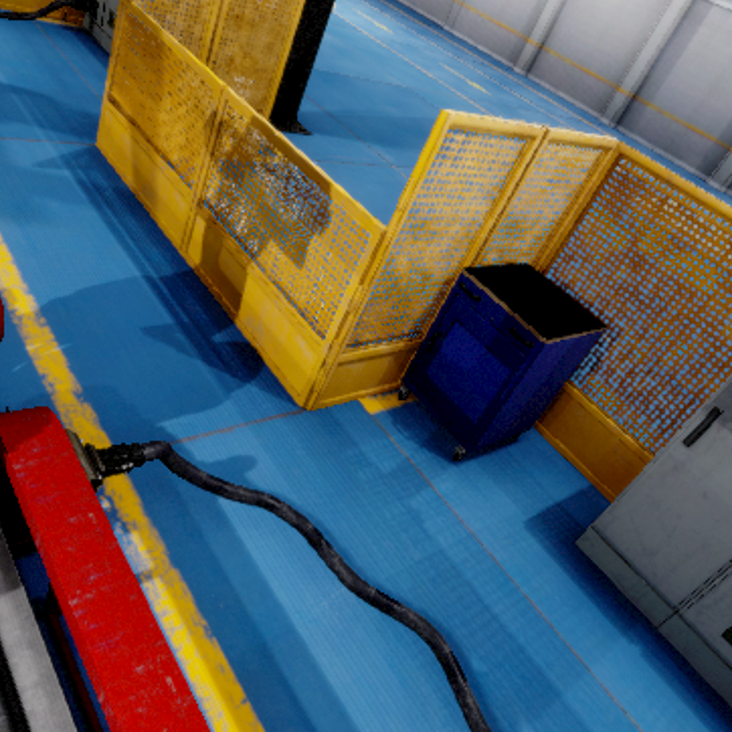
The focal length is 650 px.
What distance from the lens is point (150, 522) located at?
3463 millimetres

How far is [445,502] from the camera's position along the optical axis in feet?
14.8

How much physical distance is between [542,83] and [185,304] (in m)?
20.9

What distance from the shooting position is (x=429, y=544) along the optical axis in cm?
415

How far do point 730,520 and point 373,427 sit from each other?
2.29 meters

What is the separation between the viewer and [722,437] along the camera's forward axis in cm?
388

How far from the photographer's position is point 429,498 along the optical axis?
14.7 feet

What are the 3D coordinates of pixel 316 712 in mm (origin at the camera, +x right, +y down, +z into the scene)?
(-242, 1610, 3072)

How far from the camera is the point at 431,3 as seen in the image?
25187 mm

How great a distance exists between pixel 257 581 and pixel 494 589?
4.97 feet

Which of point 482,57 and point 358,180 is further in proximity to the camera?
point 482,57

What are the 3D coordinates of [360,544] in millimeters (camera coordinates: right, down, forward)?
(-44, 1066, 3929)

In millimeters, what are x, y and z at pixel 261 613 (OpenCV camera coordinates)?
(-543, 1260, 3333)

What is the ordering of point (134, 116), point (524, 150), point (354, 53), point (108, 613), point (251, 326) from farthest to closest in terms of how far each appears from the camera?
1. point (354, 53)
2. point (134, 116)
3. point (251, 326)
4. point (524, 150)
5. point (108, 613)

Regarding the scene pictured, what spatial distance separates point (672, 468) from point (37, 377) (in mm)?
3953

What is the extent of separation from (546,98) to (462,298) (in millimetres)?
18517

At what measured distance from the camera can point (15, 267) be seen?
458cm

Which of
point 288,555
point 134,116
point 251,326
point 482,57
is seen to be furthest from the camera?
point 482,57

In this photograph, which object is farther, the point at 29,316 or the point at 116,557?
the point at 29,316

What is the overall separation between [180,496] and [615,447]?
335 cm

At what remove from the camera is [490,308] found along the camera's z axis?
4432 mm

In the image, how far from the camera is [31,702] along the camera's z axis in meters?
2.29

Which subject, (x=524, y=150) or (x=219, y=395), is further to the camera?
(x=219, y=395)
